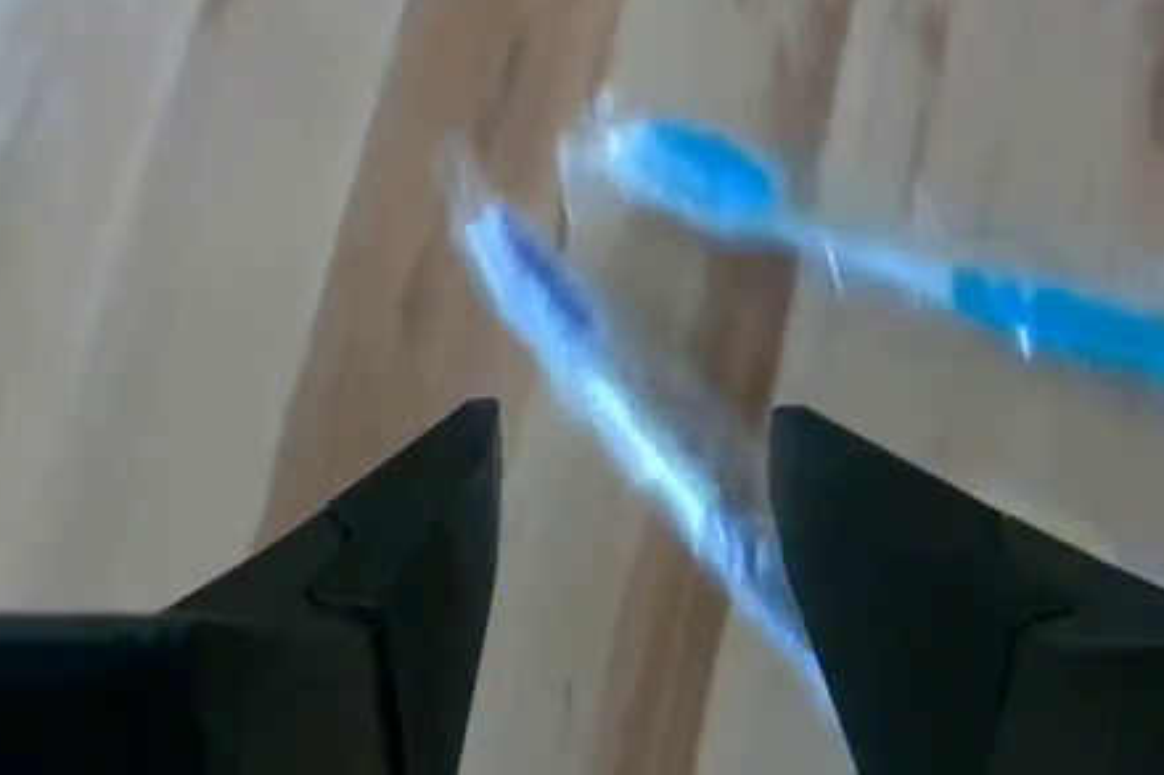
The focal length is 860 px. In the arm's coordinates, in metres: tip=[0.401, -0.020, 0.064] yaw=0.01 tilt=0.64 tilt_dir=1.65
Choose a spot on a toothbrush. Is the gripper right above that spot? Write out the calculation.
Toothbrush: at (675, 165)
Where the gripper would land: (626, 486)
Gap right in the image ≈ 0.010 m
Gap up in the image ≈ 0.055 m
Image right, in the arm's axes = (cos(yaw), sin(yaw)) = (cos(0.01), sin(0.01)) = (1.000, 0.010)
Image up, in the arm's axes = (-sin(yaw), cos(yaw)) = (-0.010, 1.000)
Move = gap right × image right + gap up × image up = 0.010 × (1.000, 0.010) + 0.055 × (-0.010, 1.000) = (0.009, 0.055) m
New position = tip + move = (0.401, -0.020) + (0.009, 0.055) = (0.410, 0.035) m
Length of the move = √(0.009² + 0.055²) = 0.056 m
Lined up (within 0.02 m)? 0.056 ≥ 0.02, so no
